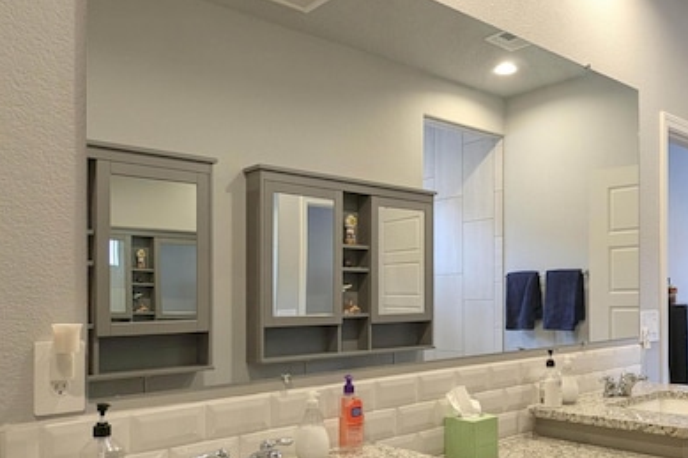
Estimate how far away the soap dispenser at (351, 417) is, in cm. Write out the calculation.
Edge pixels: (351, 375), (351, 451)
Physical span ≈ 18.8 cm
Span in pixels = 451 - 375 = 76 px
Focal length ≈ 620 px
Distance = focal length · physical span / span in pixels = 620 · 18.8 / 76 = 153.4 cm
